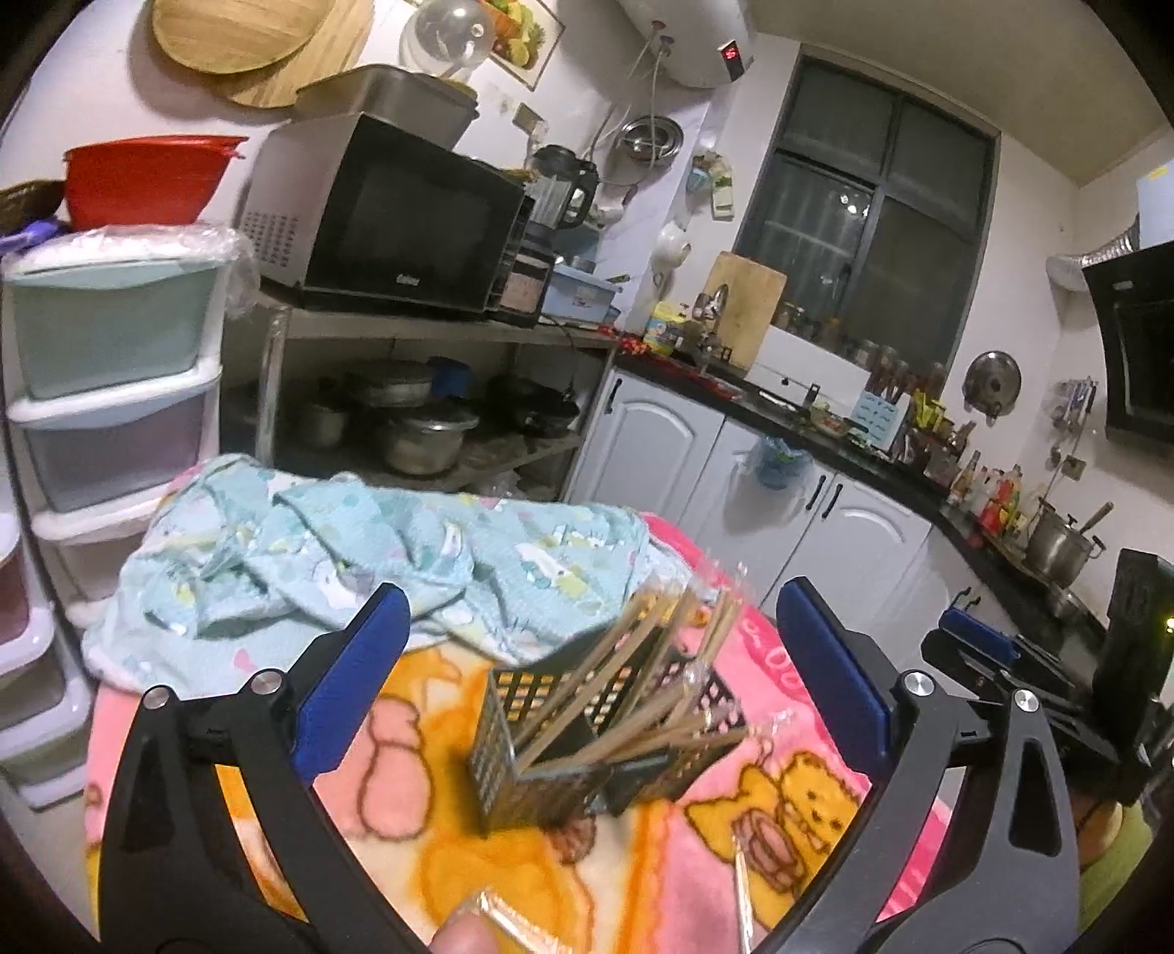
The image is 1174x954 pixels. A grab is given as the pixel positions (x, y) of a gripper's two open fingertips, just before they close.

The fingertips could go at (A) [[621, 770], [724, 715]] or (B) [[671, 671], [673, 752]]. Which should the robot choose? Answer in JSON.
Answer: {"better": "B", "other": "off_balance"}

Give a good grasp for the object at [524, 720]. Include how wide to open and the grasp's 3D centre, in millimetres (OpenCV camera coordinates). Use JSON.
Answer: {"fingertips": [[627, 594], [668, 666]], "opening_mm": 66, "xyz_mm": [39, 104, 279]}

